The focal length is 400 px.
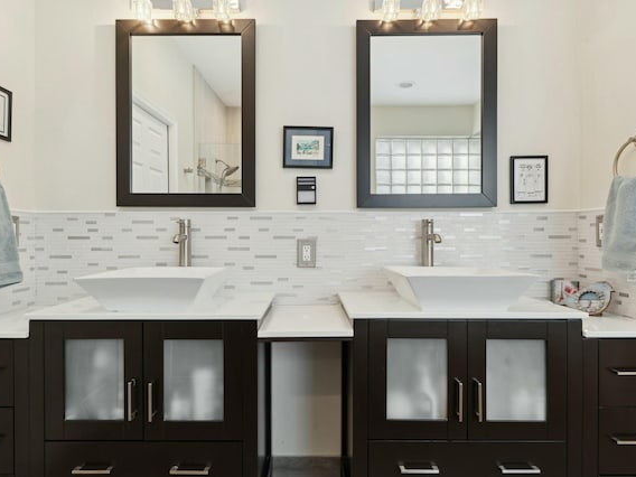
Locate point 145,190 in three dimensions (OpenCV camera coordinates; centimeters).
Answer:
(-83, -23, 189)

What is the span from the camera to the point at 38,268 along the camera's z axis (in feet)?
6.22

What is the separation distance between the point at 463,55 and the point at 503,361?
4.63 ft

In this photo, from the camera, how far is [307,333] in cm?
141

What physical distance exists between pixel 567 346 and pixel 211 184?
1606mm

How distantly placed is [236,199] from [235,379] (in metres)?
0.86

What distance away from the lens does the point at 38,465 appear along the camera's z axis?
136 cm

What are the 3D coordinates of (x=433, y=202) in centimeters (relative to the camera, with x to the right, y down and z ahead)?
(56, -18, 191)

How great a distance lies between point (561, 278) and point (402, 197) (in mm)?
870

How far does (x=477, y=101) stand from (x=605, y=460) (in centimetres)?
155

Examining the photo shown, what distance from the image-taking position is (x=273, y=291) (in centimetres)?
191

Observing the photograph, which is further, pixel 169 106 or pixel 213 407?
pixel 169 106

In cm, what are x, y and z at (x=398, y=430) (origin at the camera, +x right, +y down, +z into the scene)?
(28, 67, 139)

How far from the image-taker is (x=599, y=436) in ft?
4.61

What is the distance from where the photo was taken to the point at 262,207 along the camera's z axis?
1922 millimetres

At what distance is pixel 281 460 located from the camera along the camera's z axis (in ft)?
6.28

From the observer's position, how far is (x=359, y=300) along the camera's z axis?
1664 millimetres

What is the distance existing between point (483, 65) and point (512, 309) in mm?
1180

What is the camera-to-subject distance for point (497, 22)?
1.93 meters

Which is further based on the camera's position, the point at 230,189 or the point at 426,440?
the point at 230,189
